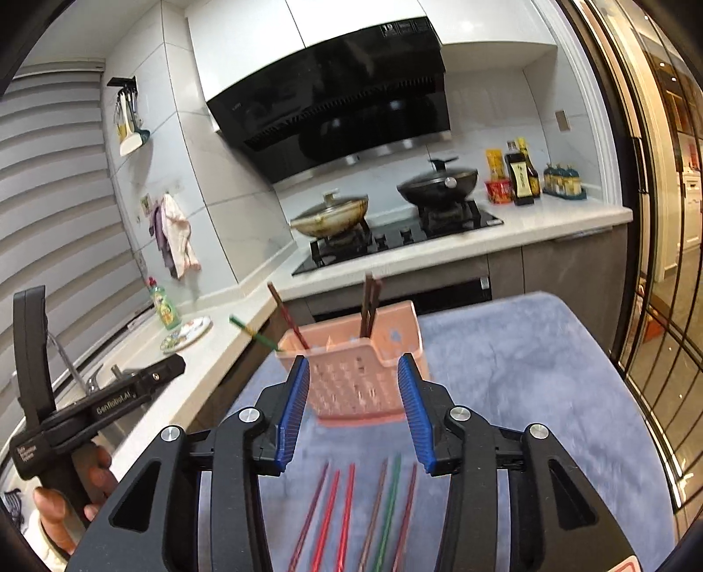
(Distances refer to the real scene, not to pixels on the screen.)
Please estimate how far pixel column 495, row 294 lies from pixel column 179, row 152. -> ~115.8 cm.
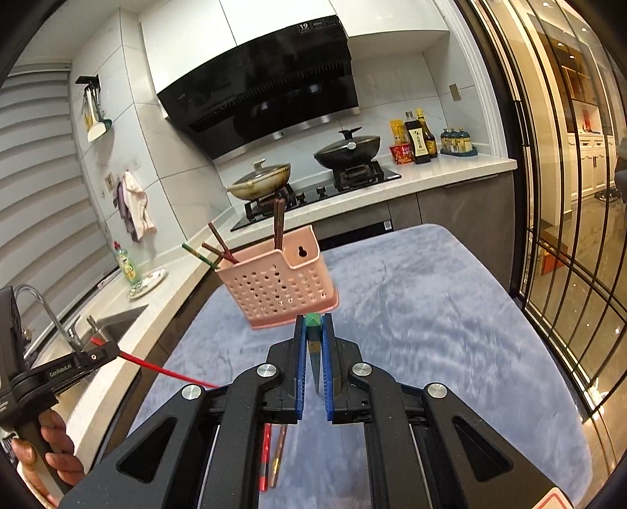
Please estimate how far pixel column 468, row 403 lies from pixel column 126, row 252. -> ~124.8 cm.
